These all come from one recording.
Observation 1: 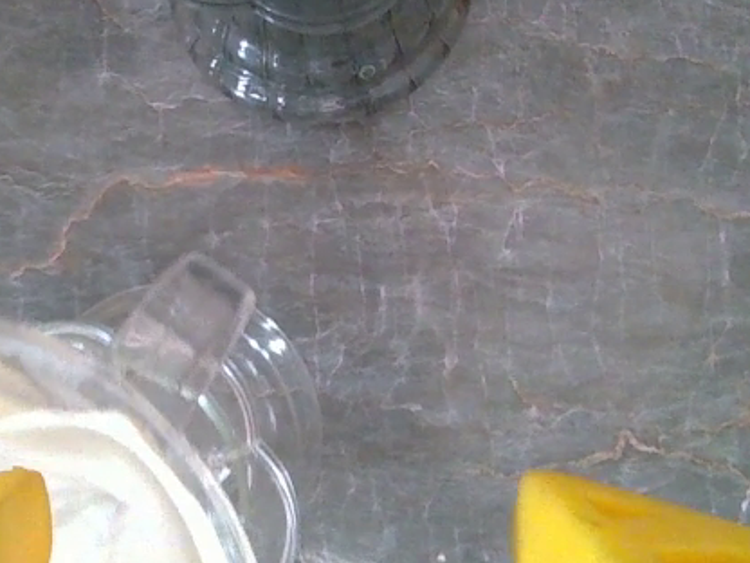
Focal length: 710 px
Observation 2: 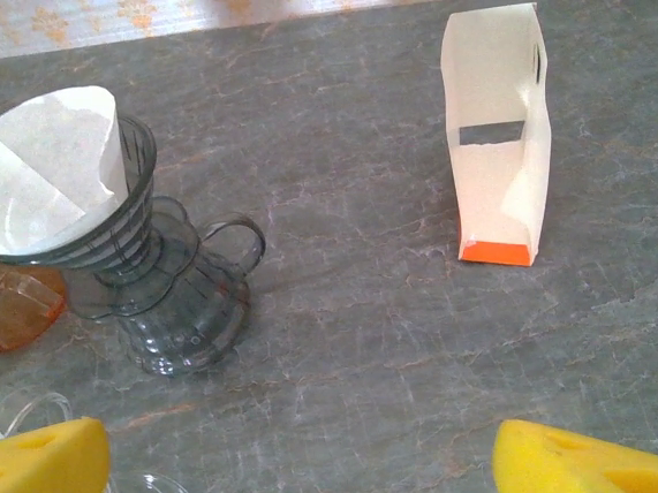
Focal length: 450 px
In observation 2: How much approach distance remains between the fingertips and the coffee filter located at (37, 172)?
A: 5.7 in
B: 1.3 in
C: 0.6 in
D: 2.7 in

A

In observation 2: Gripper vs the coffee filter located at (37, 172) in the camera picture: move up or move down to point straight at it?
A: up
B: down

A

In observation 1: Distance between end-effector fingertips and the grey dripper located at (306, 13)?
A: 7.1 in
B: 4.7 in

B

